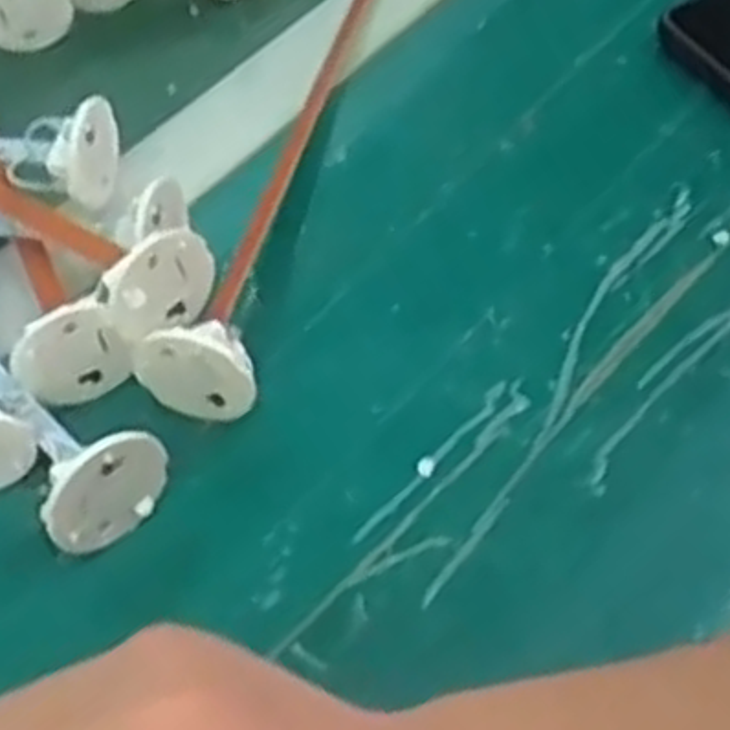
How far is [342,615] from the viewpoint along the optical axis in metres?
0.357

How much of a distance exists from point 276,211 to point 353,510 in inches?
4.79

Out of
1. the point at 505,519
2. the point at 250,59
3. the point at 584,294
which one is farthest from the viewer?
the point at 250,59

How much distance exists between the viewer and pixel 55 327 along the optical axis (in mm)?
379

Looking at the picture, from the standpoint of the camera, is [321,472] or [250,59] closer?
[321,472]

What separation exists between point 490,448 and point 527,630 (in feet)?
0.200

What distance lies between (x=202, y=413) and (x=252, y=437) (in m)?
0.017

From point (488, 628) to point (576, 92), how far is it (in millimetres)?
216

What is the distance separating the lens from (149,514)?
0.373 m

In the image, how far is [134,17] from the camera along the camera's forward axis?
0.520 m

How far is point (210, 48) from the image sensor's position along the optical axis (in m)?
0.509

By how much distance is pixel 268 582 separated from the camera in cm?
36.4

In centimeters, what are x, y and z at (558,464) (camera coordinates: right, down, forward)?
(6.0, 3.1, 38.1)

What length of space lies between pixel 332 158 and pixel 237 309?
7.6cm

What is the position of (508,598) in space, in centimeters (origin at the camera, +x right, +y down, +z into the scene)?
(4.1, 6.7, 35.5)

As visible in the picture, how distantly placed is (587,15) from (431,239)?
0.433ft

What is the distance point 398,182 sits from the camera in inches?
17.62

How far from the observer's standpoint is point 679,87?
46.7 centimetres

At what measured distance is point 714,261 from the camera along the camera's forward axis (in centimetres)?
41.3

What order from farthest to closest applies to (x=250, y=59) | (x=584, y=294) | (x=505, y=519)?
1. (x=250, y=59)
2. (x=584, y=294)
3. (x=505, y=519)

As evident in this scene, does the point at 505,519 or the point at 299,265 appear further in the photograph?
the point at 299,265

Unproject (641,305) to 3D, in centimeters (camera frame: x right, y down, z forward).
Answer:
(9.3, -2.0, 40.9)

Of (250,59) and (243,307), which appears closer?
(243,307)
